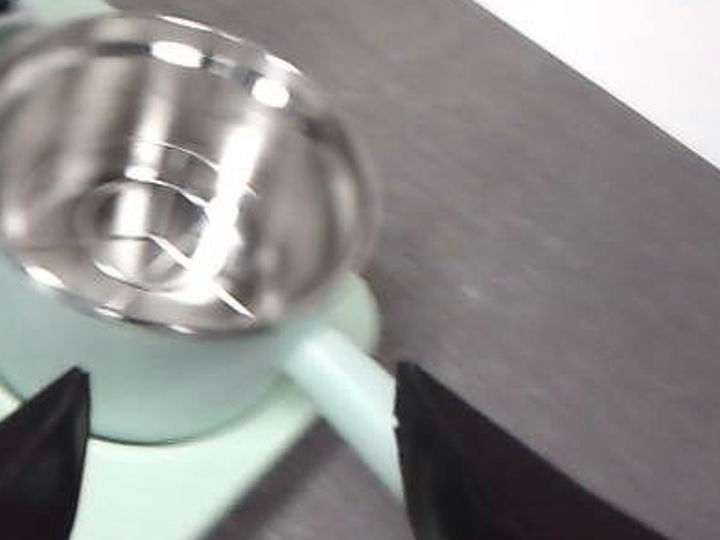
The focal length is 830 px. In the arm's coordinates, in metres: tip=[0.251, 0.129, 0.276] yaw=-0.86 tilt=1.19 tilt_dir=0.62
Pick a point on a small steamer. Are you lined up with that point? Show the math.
Small steamer: pixel (162, 238)
Going straight down, the gripper lands: below the image
Offset right in the image ≈ 0.003 m
Offset up in the image ≈ 0.172 m
Image right, in the arm's axes = (cos(yaw), sin(yaw)) = (cos(-0.86), sin(-0.86)) = (0.652, -0.758)
Image up, in the arm's axes = (-sin(yaw), cos(yaw)) = (0.758, 0.652)
Move = offset right × image right + offset up × image up = 0.003 × (0.652, -0.758) + 0.172 × (0.758, 0.652) = (0.132, 0.110) m
New position = tip + move = (0.251, 0.129) + (0.132, 0.110) = (0.383, 0.239) m
Length of the move = √(0.132² + 0.110²) = 0.172 m
Lined up (within 0.02 m)? 0.172 ≥ 0.02, so no
